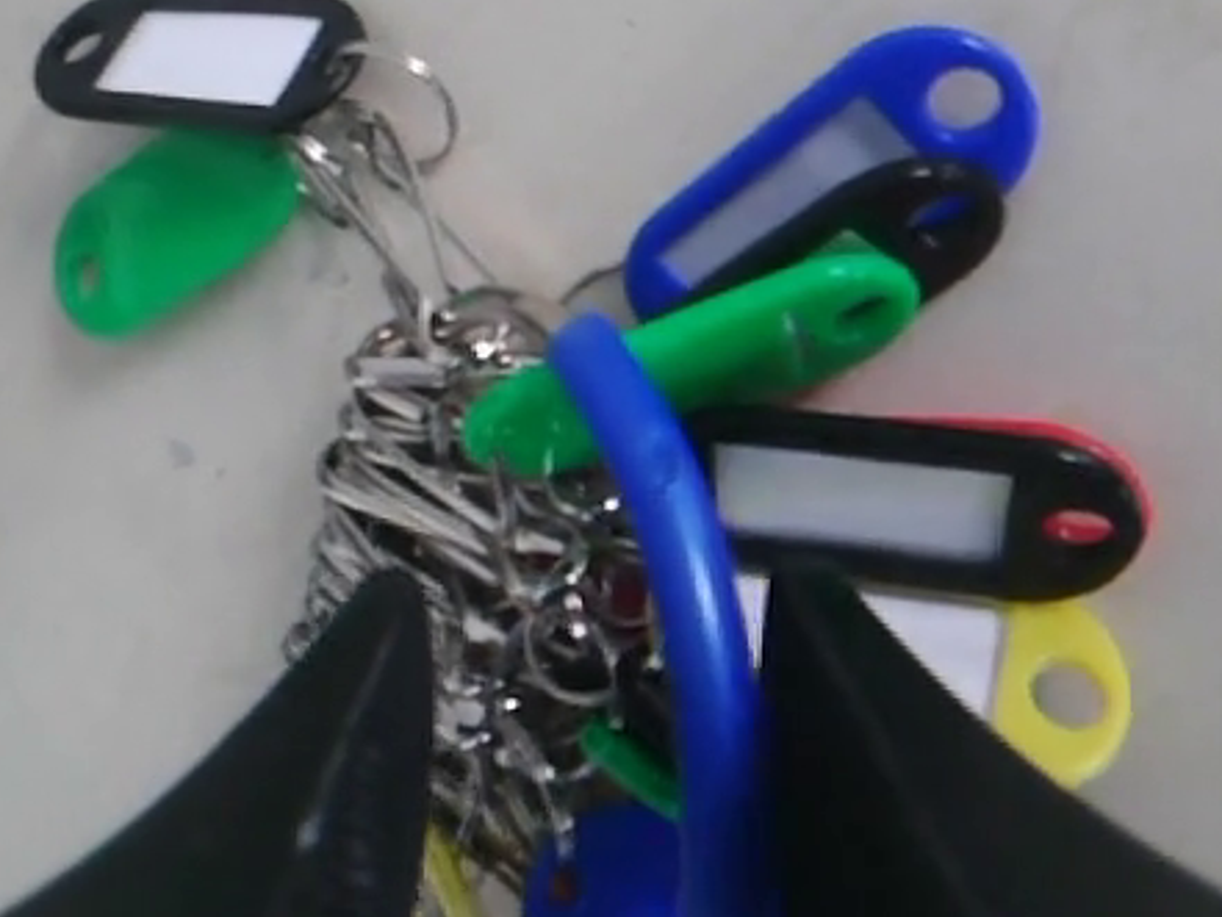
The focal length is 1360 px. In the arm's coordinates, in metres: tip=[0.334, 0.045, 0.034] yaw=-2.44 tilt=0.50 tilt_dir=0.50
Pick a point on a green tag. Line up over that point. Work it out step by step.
Green tag: at (195, 203)
Where the gripper would land: (716, 539)
Offset right in the image: about -0.080 m
Offset up in the image: about 0.027 m
Image right, in the arm's axes = (cos(yaw), sin(yaw)) = (cos(-2.44), sin(-2.44)) = (-0.764, -0.645)
Image up, in the arm's axes = (-sin(yaw), cos(yaw)) = (0.645, -0.764)
Move = offset right * image right + offset up * image up = -0.080 * (-0.764, -0.645) + 0.027 * (0.645, -0.764) = (0.079, 0.031) m
New position = tip + move = (0.334, 0.045) + (0.079, 0.031) = (0.413, 0.076) m
Length of the move = sqrt(0.079^2 + 0.031^2) = 0.085 m
Already lined up (within 0.02 m)? 0.085 >= 0.02, so no
